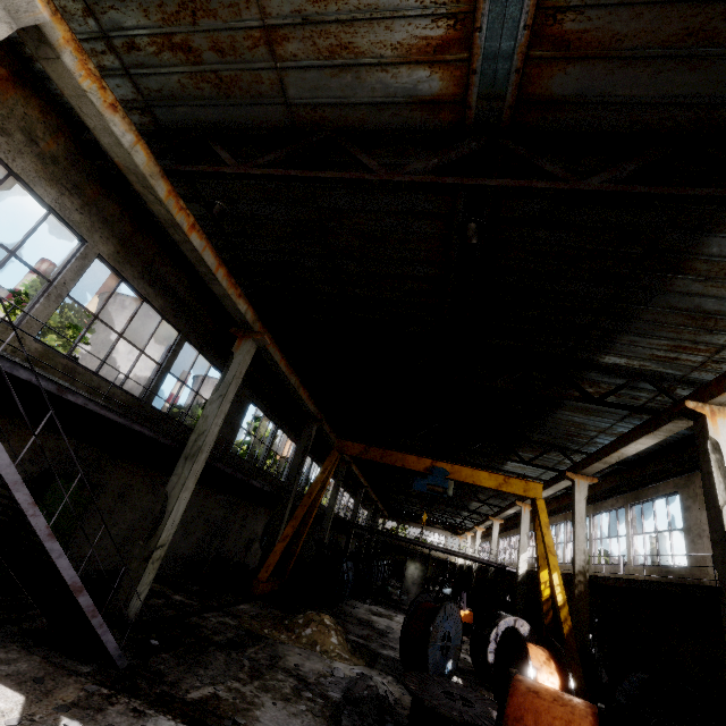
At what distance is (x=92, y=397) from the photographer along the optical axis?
7.02 m

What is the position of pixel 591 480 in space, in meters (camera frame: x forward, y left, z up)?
(15.37, -9.68, -4.97)

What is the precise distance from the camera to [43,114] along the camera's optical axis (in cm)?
761

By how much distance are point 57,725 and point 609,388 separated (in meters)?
14.9

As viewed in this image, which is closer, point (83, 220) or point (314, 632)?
point (83, 220)

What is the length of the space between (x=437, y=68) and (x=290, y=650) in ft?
43.0

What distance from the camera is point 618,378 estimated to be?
38.3ft

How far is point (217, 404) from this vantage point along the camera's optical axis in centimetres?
1030

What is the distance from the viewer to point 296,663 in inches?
345

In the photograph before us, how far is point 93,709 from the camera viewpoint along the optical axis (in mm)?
4969

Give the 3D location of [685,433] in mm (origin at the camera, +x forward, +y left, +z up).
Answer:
(13586, -12079, -2654)

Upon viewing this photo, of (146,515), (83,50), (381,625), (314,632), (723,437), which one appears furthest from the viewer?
(381,625)

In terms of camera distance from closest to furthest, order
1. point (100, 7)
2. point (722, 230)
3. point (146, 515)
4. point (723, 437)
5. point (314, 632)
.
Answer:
point (100, 7)
point (722, 230)
point (723, 437)
point (314, 632)
point (146, 515)

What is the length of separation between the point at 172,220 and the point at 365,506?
2177 inches

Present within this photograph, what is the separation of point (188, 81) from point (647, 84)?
25.1ft

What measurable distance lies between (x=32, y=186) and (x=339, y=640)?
1369cm

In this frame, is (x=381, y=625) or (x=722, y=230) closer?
(x=722, y=230)

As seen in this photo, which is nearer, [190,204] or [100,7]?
[100,7]

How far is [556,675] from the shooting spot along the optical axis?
7.75m

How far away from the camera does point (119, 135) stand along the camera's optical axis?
20.3ft

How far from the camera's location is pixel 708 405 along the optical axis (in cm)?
856

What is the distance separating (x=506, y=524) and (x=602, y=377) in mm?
34952

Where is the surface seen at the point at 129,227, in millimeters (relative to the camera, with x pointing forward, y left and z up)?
(9945, 6387, 3714)
